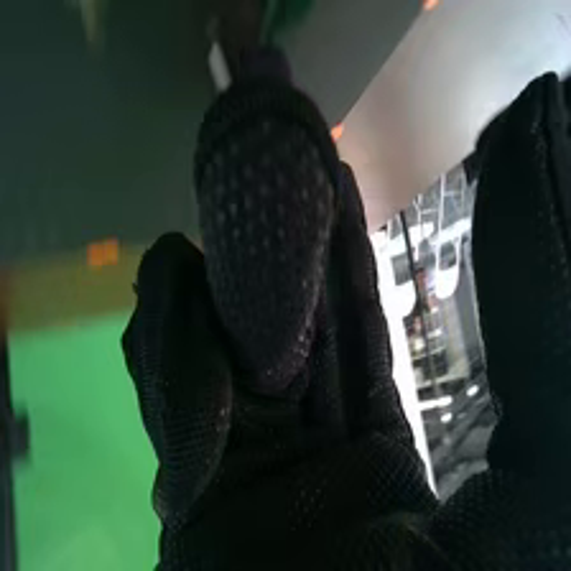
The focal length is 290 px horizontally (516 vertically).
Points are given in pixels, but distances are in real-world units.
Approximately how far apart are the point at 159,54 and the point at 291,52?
2.43 inches

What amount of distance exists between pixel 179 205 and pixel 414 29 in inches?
6.59

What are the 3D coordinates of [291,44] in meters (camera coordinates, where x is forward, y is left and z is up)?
(0.141, -0.002, 0.066)

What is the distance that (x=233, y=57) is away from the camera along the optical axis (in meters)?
0.136

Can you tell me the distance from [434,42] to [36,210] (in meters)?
0.247

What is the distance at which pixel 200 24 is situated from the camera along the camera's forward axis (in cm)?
12.0

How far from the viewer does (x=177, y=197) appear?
206mm

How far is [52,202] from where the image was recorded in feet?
0.562

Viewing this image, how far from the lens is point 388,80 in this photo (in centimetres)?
18.4

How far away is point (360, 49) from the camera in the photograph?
15.8 cm

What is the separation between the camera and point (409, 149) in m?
0.260

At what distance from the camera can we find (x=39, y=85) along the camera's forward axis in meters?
0.120

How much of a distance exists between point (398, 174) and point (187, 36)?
0.758 ft

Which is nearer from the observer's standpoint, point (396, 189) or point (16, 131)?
point (16, 131)

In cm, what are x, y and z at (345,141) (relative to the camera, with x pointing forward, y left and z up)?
(22.0, -4.4, 6.1)

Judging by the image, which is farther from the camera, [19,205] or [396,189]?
[396,189]

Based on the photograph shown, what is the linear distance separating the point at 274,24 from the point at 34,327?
32.2 centimetres

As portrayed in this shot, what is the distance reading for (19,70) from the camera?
0.372 ft

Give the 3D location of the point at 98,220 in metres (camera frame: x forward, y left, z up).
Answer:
(0.198, 0.131, 0.024)

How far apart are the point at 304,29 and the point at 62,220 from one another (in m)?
0.169
